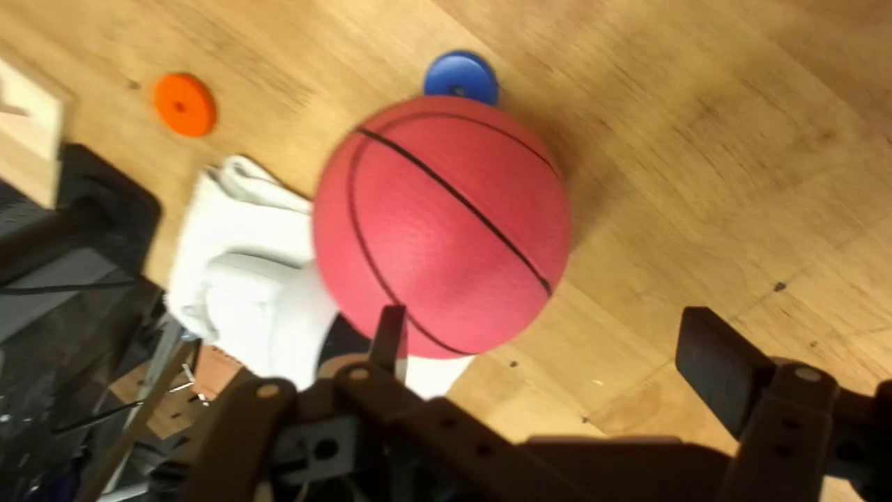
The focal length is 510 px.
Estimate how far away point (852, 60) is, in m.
0.209
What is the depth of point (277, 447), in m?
0.096
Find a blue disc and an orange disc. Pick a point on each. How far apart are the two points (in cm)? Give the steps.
Blue disc: pixel (462, 75), depth ≈ 24.5 cm
Orange disc: pixel (185, 105), depth ≈ 29.5 cm
Difference across the image ≈ 15.8 cm
Depth difference = 29.5 - 24.5 = 5.0 cm
Straight-line distance = sqrt(difference across the image^2 + depth difference^2) = sqrt(15.8^2 + 5.0^2) = 16.6 cm
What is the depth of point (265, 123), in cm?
29.6
